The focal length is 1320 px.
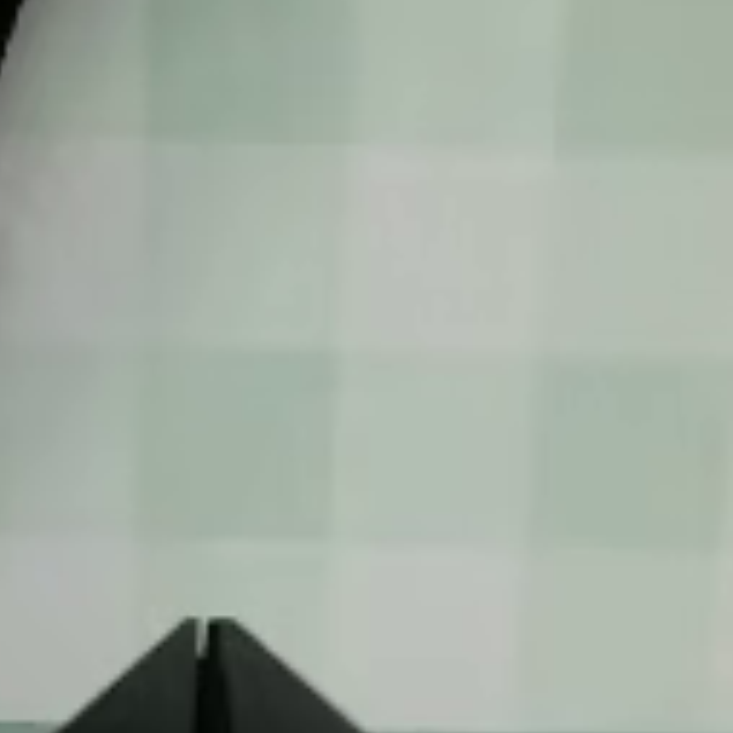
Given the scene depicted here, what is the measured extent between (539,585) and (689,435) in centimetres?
4.4

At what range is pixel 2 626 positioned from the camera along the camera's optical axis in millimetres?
273

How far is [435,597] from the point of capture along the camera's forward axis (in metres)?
0.285

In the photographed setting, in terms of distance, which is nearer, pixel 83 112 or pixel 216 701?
pixel 216 701

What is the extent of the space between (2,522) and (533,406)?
4.49 inches

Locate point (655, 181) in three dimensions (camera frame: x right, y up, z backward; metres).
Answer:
(0.058, 0.038, -0.281)

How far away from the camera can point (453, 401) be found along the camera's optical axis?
0.922 ft

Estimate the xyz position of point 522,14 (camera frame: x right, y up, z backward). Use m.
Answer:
(0.031, 0.070, -0.273)

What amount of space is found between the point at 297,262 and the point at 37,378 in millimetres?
59

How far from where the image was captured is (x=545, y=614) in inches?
11.38

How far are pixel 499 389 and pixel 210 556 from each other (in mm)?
70

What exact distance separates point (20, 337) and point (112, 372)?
2.0 centimetres

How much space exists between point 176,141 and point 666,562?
137 mm

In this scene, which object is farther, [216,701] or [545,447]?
[545,447]

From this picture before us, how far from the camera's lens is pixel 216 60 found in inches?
10.44

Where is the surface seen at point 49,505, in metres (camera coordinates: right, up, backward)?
(-0.066, -0.029, -0.272)

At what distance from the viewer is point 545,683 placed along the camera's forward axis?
0.954ft

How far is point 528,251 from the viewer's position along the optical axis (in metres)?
0.279

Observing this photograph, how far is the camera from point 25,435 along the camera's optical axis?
0.883 feet

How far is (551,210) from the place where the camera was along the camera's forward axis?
0.279 m
